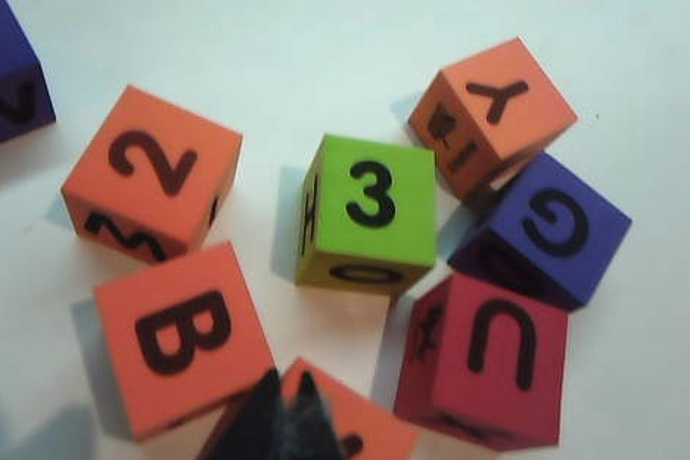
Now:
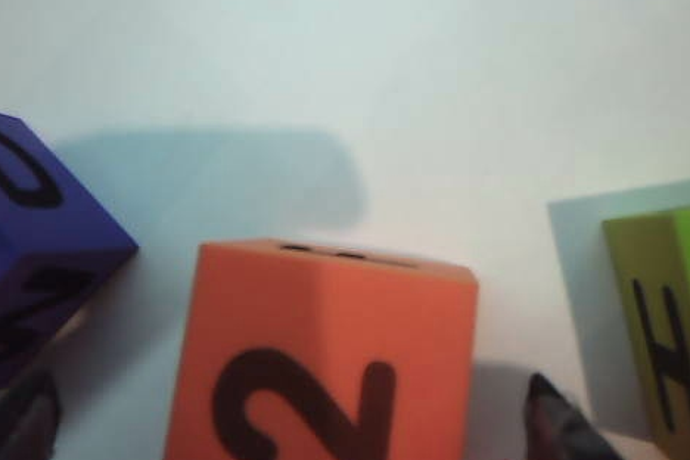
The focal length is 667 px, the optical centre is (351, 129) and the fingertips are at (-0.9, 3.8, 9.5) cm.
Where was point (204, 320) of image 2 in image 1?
[115, 116]
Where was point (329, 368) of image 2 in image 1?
[168, 145]
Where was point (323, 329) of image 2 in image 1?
[171, 131]
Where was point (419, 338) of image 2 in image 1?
[211, 147]
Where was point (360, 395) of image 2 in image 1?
[179, 159]
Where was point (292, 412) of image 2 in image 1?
[146, 157]
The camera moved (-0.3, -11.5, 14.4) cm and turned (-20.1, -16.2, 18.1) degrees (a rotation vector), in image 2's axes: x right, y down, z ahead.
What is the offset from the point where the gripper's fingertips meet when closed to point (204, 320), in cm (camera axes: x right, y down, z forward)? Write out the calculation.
Match in image 1: (115, 116)
Lens distortion: small
Without the rotation = (115, 116) rotated by (20.1, 16.2, -18.1) degrees = (275, -73)
Parallax in y = -73 - 320 = -393 px
Pixels from centre = -73 - 129 = -202 px
Depth = (focal length * move down - pixels from centre * move ahead) / parallax = (667 * (-11.5) - (-202) * 14.4) / (-393) = (-7670.5 - (-2908.8)) / (-393) = -4761.7 / (-393) = 12.1 cm
Right of the camera = (x - centre x) * depth / focal length = (204 - 351) * 12.1 / 667 = -2.7 cm
Down from the camera = (y - centre y) * depth / focal length = (320 - 129) * 12.1 / 667 = 3.5 cm
From the fingertips = (right, down, depth) - fingertips = (-2.7, 3.5, 12.1) - (-0.9, 3.8, 9.5) = (-1.8, -0.3, 2.6) cm
If I closed now, would that point be between the fingertips? no
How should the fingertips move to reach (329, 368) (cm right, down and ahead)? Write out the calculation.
Match in image 1: (168, 145)
Lens distortion: small
Without the rotation = (168, 145) rotated by (20.1, 16.2, -18.1) degrees = (333, -63)
Parallax in y = -63 - 368 = -431 px
Pixels from centre = -63 - 129 = -192 px
Depth = (focal length * move down - pixels from centre * move ahead) / parallax = (667 * (-11.5) - (-192) * 14.4) / (-431) = (-7670.5 - (-2764.8)) / (-431) = -4905.7 / (-431) = 11.4 cm
Right of the camera = (x - centre x) * depth / focal length = (329 - 351) * 11.4 / 667 = -0.4 cm
Down from the camera = (y - centre y) * depth / focal length = (368 - 129) * 11.4 / 667 = 4.1 cm
From the fingertips = (right, down, depth) - fingertips = (-0.4, 4.1, 11.4) - (-0.9, 3.8, 9.5) = (0.5, 0.3, 1.9) cm
If I closed now, would that point be between the fingertips? no
